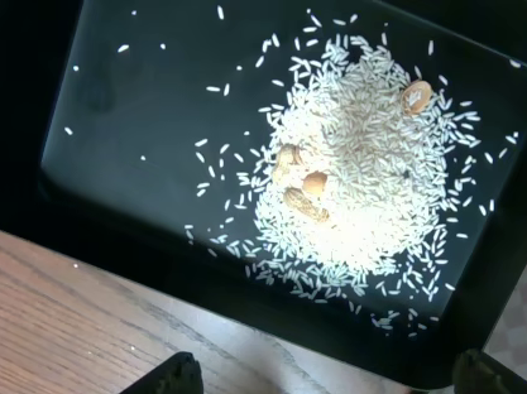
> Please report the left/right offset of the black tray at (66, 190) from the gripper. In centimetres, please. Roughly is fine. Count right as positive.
-15
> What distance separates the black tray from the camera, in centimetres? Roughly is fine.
23
